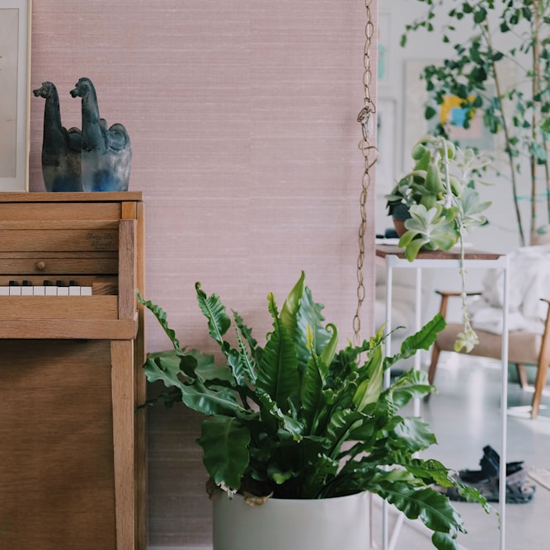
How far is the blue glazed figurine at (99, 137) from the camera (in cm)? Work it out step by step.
Endpoints: (87, 77), (101, 191)
Real span ≈ 29.4 cm
Span in the image = √((101 − 87)² + (191 − 77)²) = 115 px
Focal length ≈ 750 px
Distance from the camera = focal length × real span ÷ span in the image = 750 × 29.4 ÷ 115 = 191.7 cm
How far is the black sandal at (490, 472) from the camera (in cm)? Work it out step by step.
Endpoints: (445, 489), (535, 493)
Real span ≈ 32.7 cm
Span in the image = √((535 − 445)² + (493 − 489)²) = 90 px
Distance from the camera = focal length × real span ÷ span in the image = 750 × 32.7 ÷ 90 = 272.5 cm
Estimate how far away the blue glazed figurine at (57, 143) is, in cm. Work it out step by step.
Endpoints: (52, 83), (65, 191)
Real span ≈ 28.4 cm
Span in the image = √((65 − 52)² + (191 − 83)²) = 109 px
Distance from the camera = focal length × real span ÷ span in the image = 750 × 28.4 ÷ 109 = 195.4 cm
